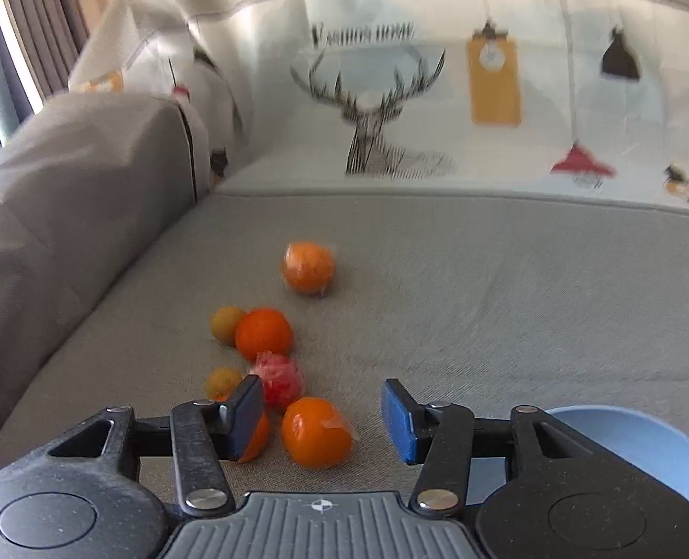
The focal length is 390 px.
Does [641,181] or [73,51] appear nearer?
[641,181]

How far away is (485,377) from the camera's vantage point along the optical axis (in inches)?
8.59

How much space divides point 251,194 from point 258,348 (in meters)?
0.25

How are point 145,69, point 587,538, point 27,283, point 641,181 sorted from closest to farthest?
point 587,538 < point 27,283 < point 641,181 < point 145,69

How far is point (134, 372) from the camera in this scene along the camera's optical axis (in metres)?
0.25

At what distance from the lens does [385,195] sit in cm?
38.4

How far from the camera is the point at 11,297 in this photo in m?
0.21

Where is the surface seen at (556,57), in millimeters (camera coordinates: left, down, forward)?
(-248, -257, 352)

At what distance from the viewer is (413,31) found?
39.2 centimetres

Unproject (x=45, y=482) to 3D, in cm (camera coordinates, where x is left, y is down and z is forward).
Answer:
(5.0, 3.4, 4.5)

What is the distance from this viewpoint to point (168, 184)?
1.179 feet

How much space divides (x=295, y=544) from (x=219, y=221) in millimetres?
382

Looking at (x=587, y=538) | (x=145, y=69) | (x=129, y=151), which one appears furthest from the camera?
(x=145, y=69)

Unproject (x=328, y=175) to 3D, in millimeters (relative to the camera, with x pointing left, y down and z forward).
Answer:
(17, -116, 431)

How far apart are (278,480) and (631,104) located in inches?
20.40

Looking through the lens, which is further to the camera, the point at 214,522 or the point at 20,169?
the point at 20,169

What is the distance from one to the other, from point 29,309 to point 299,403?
0.22 meters

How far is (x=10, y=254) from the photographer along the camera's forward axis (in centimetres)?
20.7

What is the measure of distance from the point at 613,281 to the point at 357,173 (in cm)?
28.8

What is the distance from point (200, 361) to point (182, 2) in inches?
19.11

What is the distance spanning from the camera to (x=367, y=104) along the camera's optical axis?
451 millimetres

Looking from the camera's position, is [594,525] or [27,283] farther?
[27,283]

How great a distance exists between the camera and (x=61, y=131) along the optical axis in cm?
28.5
